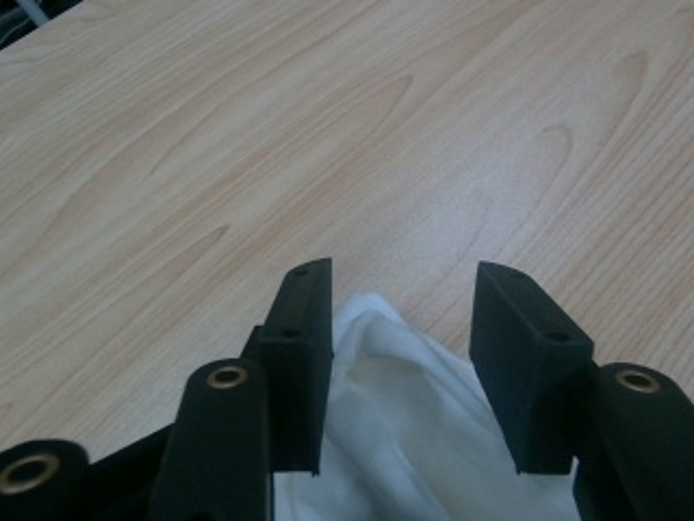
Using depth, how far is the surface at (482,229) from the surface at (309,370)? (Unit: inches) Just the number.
4

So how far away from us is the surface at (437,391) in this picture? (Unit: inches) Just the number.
5

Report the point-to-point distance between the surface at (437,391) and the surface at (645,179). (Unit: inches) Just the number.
4

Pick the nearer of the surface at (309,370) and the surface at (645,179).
surface at (309,370)

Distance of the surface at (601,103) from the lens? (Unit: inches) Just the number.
7

